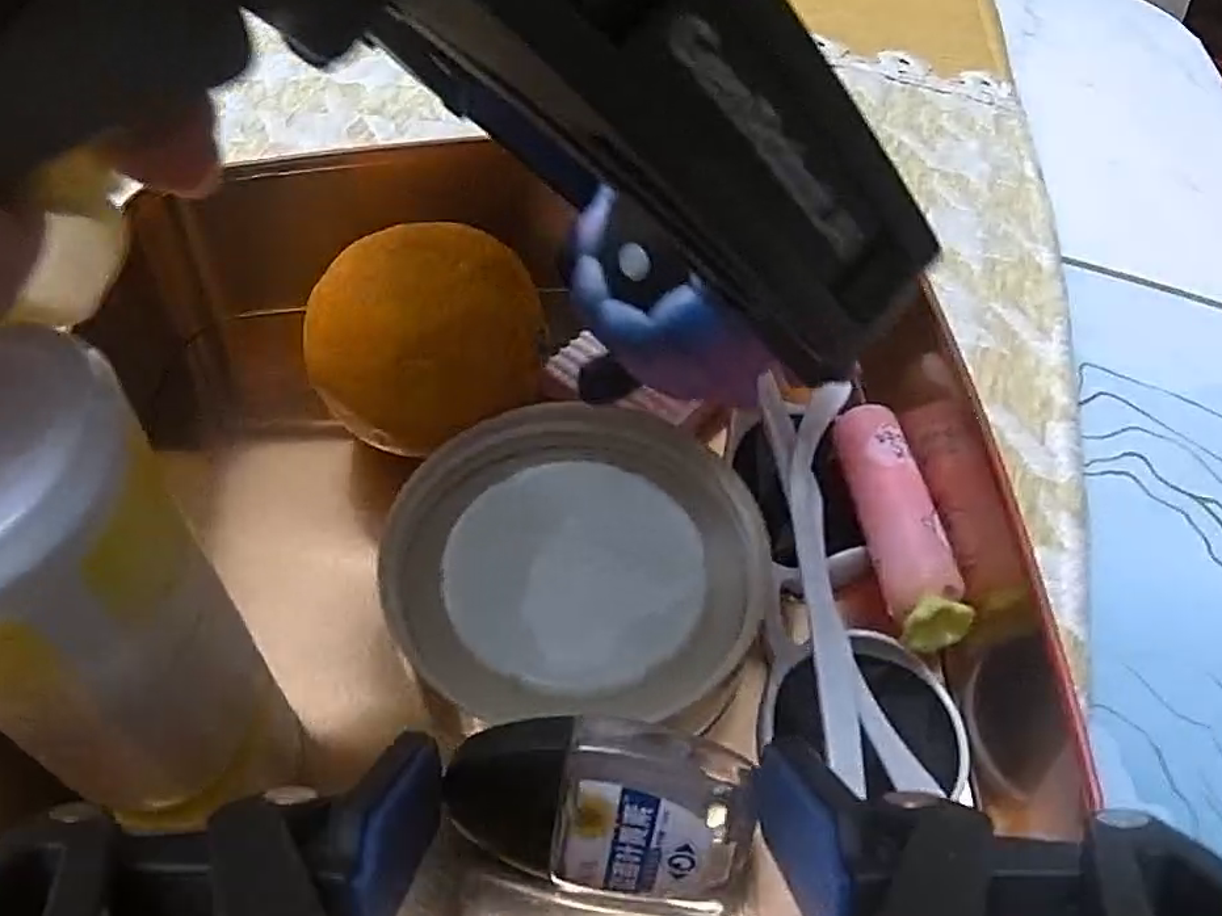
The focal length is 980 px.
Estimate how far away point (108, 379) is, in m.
0.111
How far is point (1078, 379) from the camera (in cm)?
26.5
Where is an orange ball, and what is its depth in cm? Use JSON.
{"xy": [424, 328], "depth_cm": 19.5}
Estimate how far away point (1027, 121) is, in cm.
33.4
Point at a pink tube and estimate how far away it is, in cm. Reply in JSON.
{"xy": [912, 553], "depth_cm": 19.3}
